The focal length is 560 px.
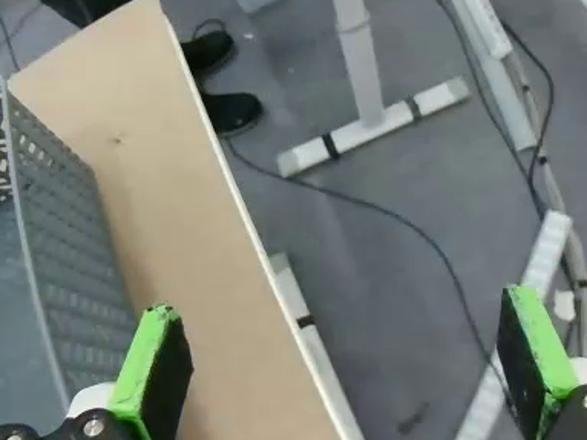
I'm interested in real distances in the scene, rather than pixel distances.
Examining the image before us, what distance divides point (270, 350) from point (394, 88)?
1.16 m

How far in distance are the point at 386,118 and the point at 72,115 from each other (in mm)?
978

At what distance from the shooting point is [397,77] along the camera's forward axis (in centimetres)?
140.3

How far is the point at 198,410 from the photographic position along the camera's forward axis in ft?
1.17

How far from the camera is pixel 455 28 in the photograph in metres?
1.41

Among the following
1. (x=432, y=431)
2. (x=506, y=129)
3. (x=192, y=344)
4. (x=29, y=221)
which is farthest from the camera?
(x=506, y=129)

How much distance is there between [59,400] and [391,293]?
3.106 ft

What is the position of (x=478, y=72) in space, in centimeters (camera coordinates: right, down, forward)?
(47.7, -38.2, 135.5)

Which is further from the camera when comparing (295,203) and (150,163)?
(295,203)

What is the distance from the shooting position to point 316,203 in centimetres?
134.7

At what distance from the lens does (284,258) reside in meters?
1.31

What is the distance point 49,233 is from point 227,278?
0.409 feet

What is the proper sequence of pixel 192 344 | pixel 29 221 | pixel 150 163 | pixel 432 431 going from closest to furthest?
pixel 29 221, pixel 192 344, pixel 150 163, pixel 432 431

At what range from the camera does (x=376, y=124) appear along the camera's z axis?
130.8cm

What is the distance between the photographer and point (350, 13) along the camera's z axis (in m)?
0.90

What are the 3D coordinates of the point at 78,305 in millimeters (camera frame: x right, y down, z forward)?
(-127, 51, 311)

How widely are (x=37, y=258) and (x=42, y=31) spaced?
5.878 feet

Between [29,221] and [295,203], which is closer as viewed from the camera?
[29,221]

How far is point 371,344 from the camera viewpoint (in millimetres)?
1215

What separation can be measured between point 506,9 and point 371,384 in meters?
1.06

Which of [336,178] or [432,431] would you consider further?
[336,178]

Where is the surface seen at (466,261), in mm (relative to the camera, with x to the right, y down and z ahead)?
(391, 96, 1220)

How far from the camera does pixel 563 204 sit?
1.20 metres
